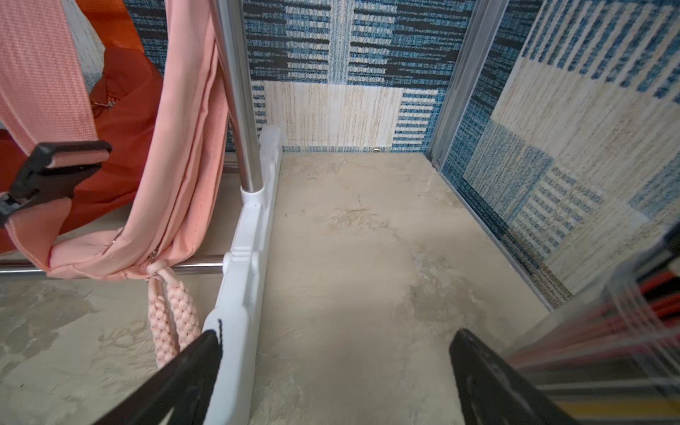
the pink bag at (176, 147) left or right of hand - left
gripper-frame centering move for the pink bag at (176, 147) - 4.7 in left; 1.9 in up
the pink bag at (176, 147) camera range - 6.9 in
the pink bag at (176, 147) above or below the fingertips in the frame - above
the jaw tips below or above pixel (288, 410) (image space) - above
